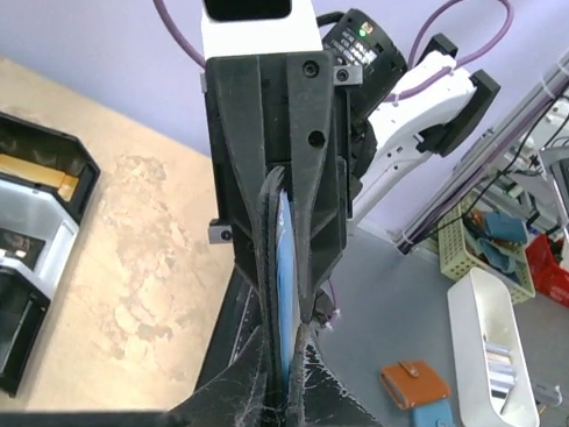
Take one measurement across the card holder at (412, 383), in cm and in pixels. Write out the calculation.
True span: about 7.5 cm
Edges: (408, 361), (420, 404)
Span in pixels = sqrt((420 - 408)^2 + (404 - 361)^2) = 45 px
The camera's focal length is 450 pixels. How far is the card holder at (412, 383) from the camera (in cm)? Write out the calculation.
Depth = focal length * true span / span in pixels = 450 * 7.5 / 45 = 75.0 cm
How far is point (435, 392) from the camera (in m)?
0.739
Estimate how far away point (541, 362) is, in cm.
243.2
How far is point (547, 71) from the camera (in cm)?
72.2
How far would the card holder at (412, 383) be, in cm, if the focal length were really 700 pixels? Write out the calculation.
Depth = focal length * true span / span in pixels = 700 * 7.5 / 45 = 116.7 cm
